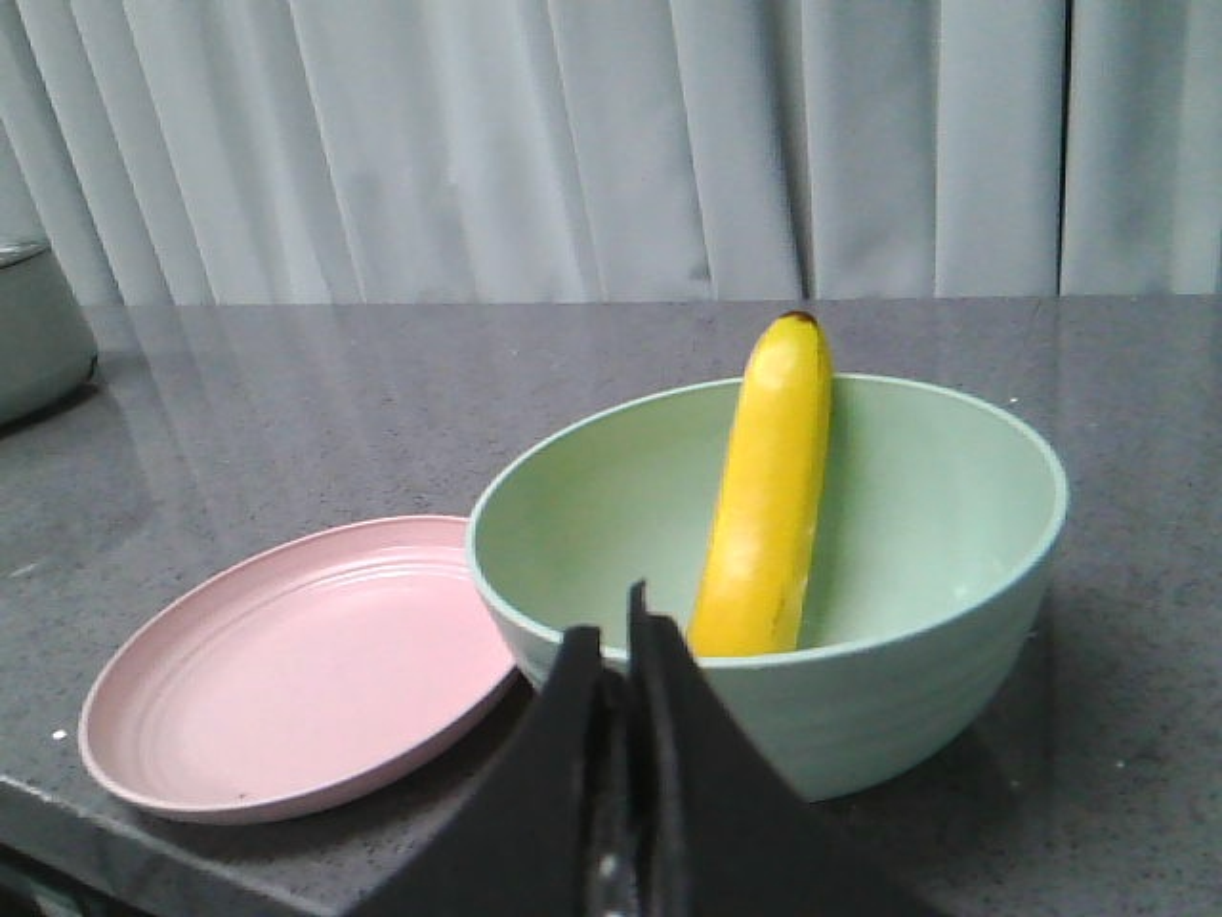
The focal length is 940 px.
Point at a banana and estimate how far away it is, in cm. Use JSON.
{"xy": [762, 497], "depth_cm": 36.6}
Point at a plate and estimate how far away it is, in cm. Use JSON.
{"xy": [287, 671], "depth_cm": 43.6}
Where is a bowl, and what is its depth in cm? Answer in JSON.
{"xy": [915, 631], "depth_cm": 24.0}
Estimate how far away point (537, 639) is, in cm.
27.0
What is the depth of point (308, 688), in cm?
42.3
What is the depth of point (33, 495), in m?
0.713
